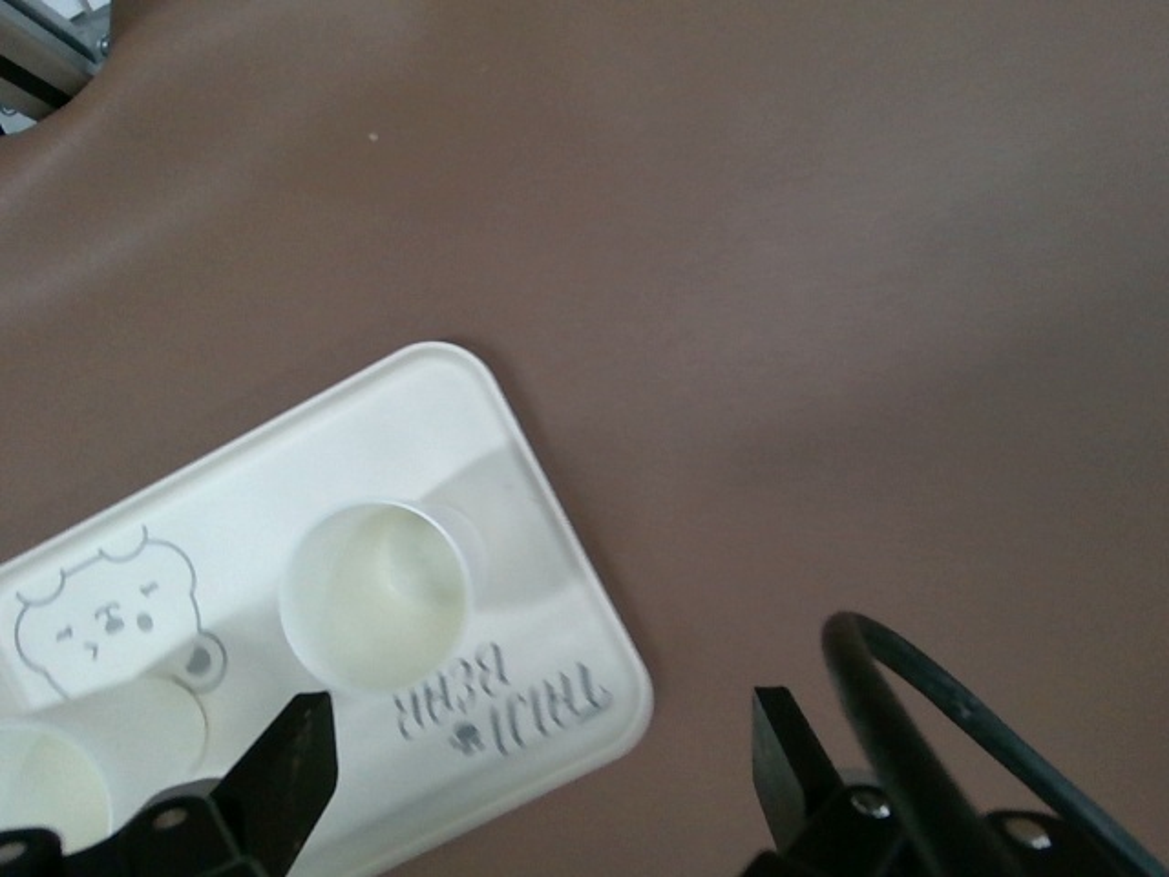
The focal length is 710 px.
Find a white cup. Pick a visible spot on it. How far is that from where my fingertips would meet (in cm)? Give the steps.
Where the fingertips would meet: at (542, 698), depth ≈ 16.4 cm
White cup: at (375, 589), depth ≈ 35.6 cm
Forward = object depth - fingertip depth = 35.6 - 16.4 = 19.2 cm
Right of the fingertips ≈ -9.7 cm
Down from the fingertips ≈ 1.5 cm
Total distance = sqrt(forward^2 + right^2 + down^2) = sqrt(19.2^2 + (-9.7)^2 + 1.5^2) = 21.6 cm
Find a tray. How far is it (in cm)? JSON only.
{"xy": [541, 695], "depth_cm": 35.2}
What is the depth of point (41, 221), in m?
0.365
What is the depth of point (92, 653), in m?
0.368
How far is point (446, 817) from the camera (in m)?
0.353
